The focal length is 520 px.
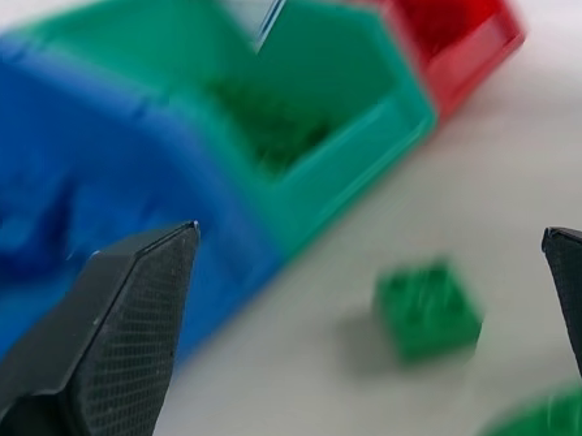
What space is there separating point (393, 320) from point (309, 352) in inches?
1.34

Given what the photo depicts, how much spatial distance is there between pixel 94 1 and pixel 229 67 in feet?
0.27

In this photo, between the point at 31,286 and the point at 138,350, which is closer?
the point at 138,350

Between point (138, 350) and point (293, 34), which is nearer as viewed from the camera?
point (138, 350)

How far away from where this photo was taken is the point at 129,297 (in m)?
0.07

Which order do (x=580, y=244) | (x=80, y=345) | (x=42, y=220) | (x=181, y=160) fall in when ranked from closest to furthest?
(x=80, y=345), (x=580, y=244), (x=181, y=160), (x=42, y=220)

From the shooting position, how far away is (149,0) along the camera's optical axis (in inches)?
11.12

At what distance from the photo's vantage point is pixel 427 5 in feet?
1.09

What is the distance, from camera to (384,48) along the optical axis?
248mm

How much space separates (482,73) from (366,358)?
18.6 cm

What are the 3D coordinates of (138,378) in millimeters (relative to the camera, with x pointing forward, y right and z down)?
(74, -21, 23)

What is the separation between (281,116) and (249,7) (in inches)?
2.48

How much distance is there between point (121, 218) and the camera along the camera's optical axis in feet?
0.74

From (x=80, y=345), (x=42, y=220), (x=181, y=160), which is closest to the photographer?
(x=80, y=345)

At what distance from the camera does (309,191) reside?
8.19 inches

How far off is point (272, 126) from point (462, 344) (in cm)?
16.4

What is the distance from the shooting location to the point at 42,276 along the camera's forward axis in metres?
0.22

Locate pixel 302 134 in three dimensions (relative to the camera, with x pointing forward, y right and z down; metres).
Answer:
(0.282, 0.007, -0.046)

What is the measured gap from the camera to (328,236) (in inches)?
9.38

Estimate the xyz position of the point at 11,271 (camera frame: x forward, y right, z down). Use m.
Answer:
(0.223, -0.116, 0.022)

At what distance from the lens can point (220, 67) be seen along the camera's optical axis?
313 mm

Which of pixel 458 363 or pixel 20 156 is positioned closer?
pixel 458 363
